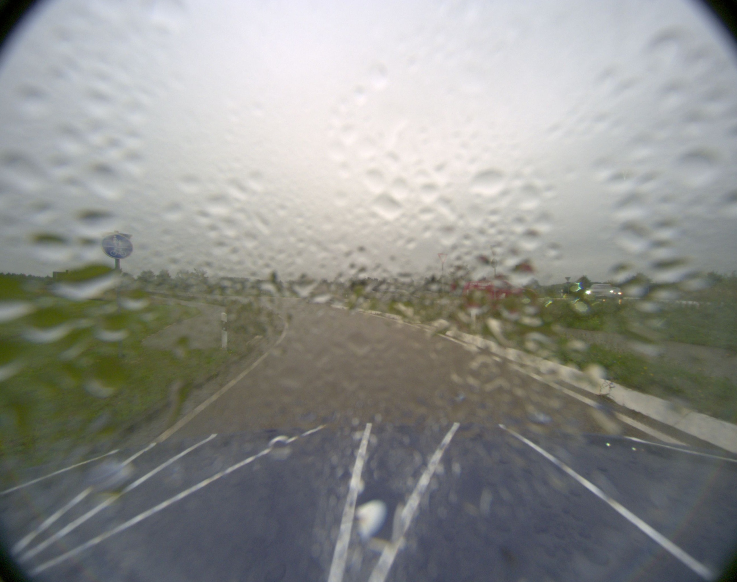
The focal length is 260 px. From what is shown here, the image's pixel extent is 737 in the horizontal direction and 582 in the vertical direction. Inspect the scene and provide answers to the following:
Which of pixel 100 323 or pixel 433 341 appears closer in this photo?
pixel 433 341

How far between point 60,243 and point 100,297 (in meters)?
26.4

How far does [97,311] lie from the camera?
16010 millimetres

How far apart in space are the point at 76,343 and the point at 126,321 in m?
5.75

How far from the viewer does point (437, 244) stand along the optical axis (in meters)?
12.5

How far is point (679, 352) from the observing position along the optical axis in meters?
5.60

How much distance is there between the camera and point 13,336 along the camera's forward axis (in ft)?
26.7

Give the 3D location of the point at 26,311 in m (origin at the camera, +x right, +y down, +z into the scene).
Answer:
(-17.50, 0.90, 13.17)

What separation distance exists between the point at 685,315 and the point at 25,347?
1901cm

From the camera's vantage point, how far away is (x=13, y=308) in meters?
13.7

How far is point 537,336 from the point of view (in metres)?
5.60

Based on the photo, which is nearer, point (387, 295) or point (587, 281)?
point (387, 295)

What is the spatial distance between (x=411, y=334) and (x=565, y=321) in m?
5.24

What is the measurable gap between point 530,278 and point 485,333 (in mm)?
84917

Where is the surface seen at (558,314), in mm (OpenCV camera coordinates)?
(6546, 710, 8988)

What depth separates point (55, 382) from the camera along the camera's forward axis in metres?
5.24

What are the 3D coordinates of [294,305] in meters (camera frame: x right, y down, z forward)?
(-8.14, 1.22, 27.94)

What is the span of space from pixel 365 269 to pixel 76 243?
38564 millimetres

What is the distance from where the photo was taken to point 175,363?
624 centimetres

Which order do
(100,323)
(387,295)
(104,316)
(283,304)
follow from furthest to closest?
(283,304) > (387,295) > (104,316) > (100,323)

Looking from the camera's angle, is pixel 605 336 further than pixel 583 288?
No

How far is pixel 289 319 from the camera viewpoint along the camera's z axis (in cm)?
1646

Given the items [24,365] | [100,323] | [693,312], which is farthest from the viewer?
[100,323]
